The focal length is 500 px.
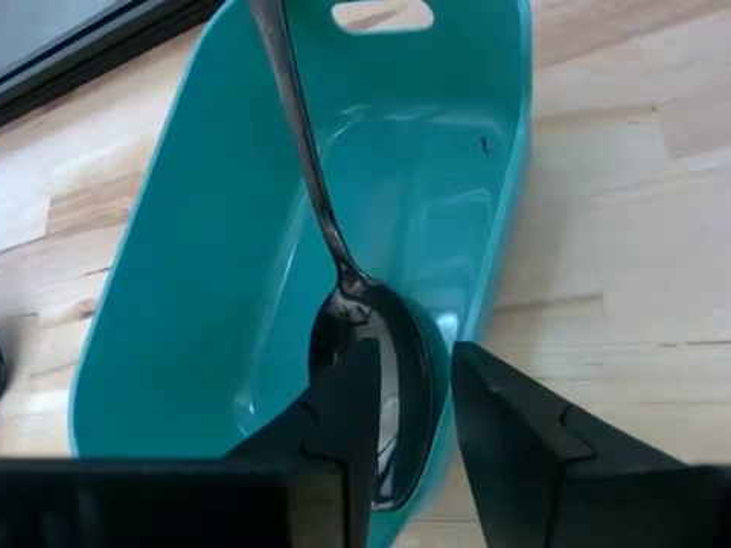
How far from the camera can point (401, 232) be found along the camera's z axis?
0.17 m

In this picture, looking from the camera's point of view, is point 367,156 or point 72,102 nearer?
point 367,156

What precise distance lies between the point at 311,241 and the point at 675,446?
0.432ft

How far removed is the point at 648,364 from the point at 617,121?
7.4 cm

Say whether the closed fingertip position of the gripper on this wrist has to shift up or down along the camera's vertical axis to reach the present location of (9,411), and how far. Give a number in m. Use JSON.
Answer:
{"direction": "down", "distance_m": 0.051}

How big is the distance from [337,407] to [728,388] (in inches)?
4.21

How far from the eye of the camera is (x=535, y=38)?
6.71 inches

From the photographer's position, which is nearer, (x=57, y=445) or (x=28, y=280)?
(x=57, y=445)

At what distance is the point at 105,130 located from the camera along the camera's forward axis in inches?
10.90

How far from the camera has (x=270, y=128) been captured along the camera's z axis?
17.7cm

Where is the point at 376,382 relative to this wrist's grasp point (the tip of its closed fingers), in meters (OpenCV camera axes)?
(-0.010, 0.001, -0.018)

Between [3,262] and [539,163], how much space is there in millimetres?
302

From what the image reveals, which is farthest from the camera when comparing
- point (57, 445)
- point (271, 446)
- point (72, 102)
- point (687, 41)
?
point (72, 102)

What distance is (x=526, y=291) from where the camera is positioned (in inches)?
5.91

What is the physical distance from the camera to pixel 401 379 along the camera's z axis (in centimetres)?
14.2

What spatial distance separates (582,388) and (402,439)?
0.05 meters

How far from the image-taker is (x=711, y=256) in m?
0.13

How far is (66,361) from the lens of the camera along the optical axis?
242 millimetres

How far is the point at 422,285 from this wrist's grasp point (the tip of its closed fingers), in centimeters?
5.8

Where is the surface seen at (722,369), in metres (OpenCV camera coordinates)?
(0.090, 0.024, 0.123)

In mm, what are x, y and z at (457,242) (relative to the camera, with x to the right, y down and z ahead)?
(30, -10, 163)

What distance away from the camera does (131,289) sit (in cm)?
14.8

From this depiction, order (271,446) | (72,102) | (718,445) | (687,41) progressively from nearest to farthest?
1. (271,446)
2. (718,445)
3. (687,41)
4. (72,102)

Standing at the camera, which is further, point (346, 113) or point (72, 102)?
point (72, 102)

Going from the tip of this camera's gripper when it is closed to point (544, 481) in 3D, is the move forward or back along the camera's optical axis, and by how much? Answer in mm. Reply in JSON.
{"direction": "back", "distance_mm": 47}

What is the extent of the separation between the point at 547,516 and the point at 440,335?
96 millimetres

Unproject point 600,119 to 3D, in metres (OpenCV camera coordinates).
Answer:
(0.073, -0.048, 0.153)
